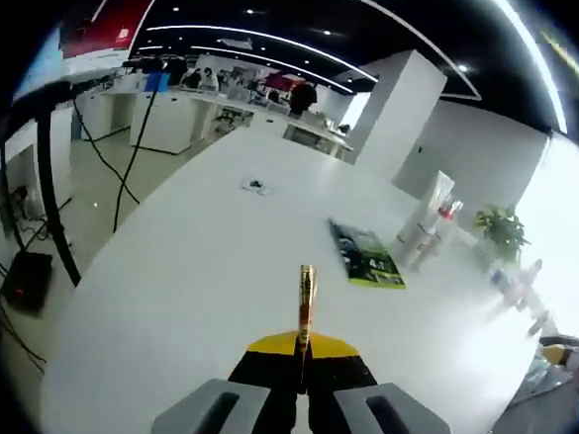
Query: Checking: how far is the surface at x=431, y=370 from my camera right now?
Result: roughly 162 mm
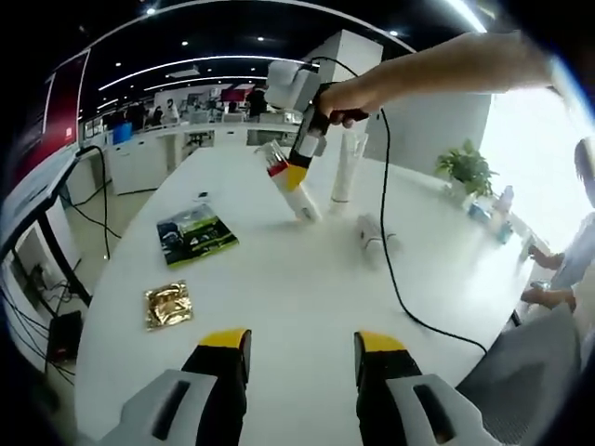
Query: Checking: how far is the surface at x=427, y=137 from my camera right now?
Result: roughly 2120 mm
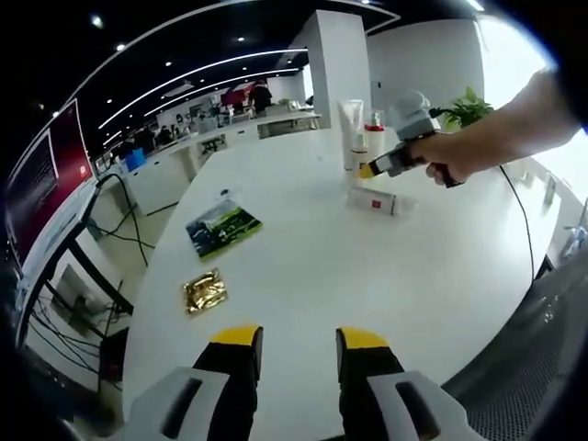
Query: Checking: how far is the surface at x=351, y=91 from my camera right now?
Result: roughly 2049 mm
